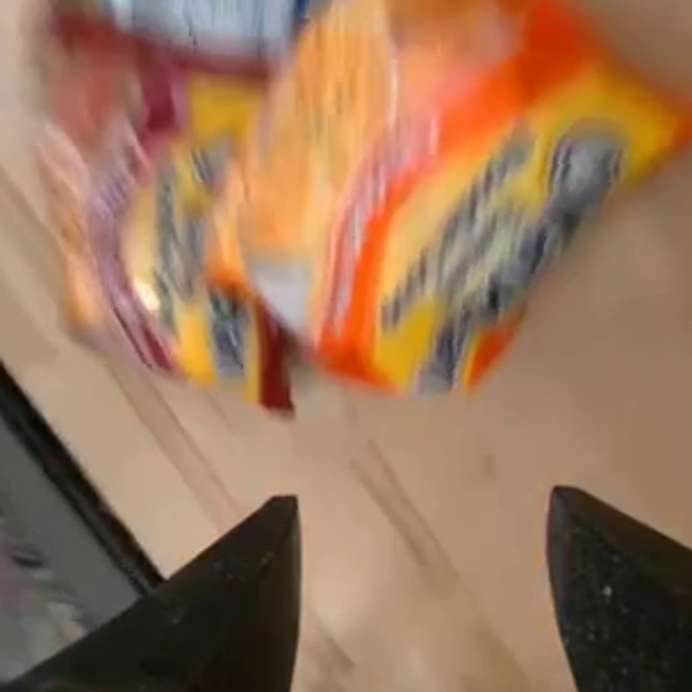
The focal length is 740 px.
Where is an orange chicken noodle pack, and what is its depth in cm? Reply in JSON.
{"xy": [456, 124], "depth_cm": 20.2}
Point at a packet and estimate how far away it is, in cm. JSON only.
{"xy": [153, 105], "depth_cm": 27.7}
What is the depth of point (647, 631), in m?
0.077
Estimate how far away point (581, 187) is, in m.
0.206
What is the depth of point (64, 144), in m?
0.306
